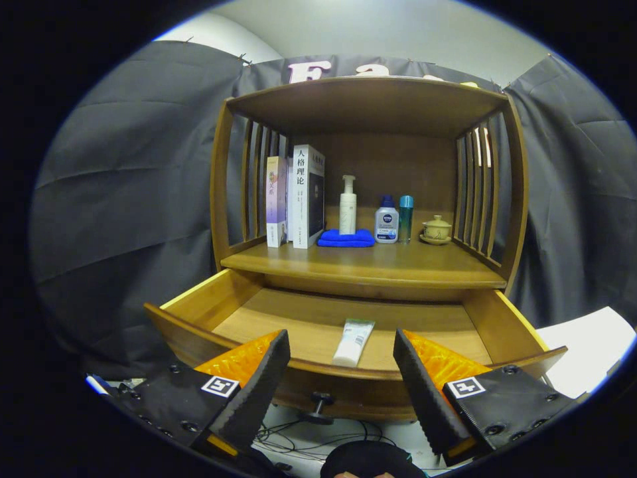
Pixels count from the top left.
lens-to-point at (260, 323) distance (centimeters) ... 36.3
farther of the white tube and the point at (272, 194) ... point at (272, 194)
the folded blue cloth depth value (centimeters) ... 50.5
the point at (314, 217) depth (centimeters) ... 53.3
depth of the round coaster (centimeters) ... not visible
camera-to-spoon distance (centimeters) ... not visible
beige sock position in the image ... not in the image
